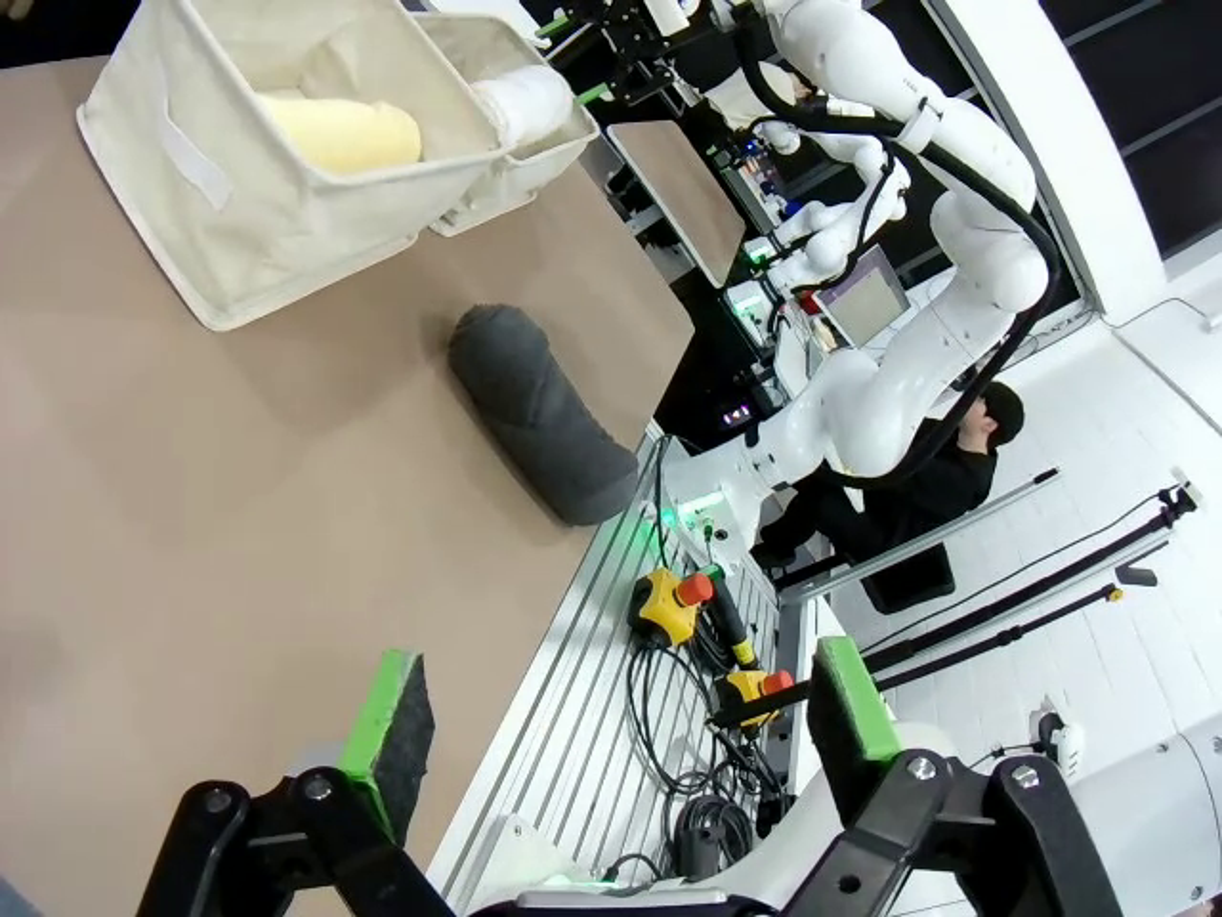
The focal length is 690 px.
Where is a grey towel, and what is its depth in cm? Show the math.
Location: (539, 409)
Opposite edges: (465, 314), (613, 514)
Apparent size = sqrt((613 - 465)^2 + (514 - 314)^2) = 249 px
Physical size: about 20.8 cm
Depth = focal length * physical size / apparent size = 690 * 20.8 / 249 = 57.6 cm
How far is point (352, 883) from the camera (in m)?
0.074
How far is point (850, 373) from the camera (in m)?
0.984
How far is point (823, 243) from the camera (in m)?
1.833
